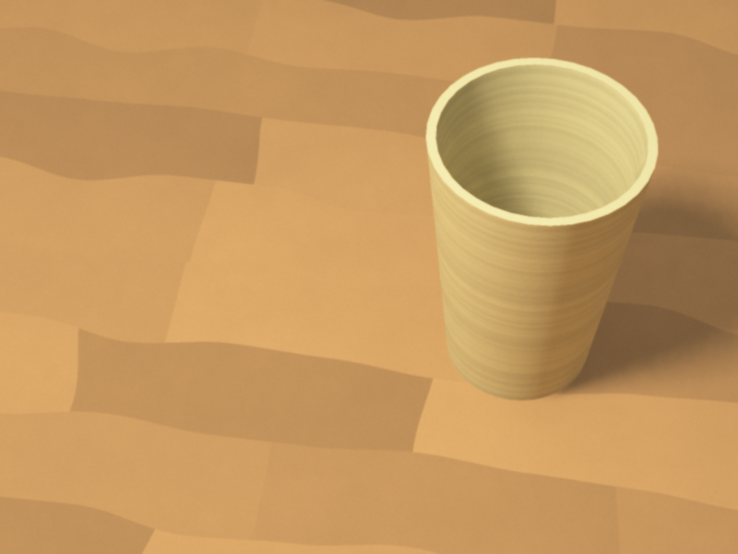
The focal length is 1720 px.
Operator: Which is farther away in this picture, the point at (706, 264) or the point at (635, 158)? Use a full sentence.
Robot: Between the point at (706, 264) and the point at (635, 158), the greater distance from the camera belongs to the point at (706, 264).
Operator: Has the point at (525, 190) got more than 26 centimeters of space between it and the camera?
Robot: yes
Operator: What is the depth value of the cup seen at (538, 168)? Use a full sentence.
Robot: Looking through the camera, the cup seen at (538, 168) is about 60.1 centimeters away.
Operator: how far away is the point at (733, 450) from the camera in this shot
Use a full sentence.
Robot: From the viewpoint of this photo, the point at (733, 450) is 60.3 centimeters away.
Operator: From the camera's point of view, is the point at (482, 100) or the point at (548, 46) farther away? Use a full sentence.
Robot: Measured from the camera, the farther of the point at (548, 46) and the point at (482, 100) is the point at (548, 46).
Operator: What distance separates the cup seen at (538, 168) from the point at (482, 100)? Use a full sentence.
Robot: From the cup seen at (538, 168) to the point at (482, 100) it is 4.0 centimeters.
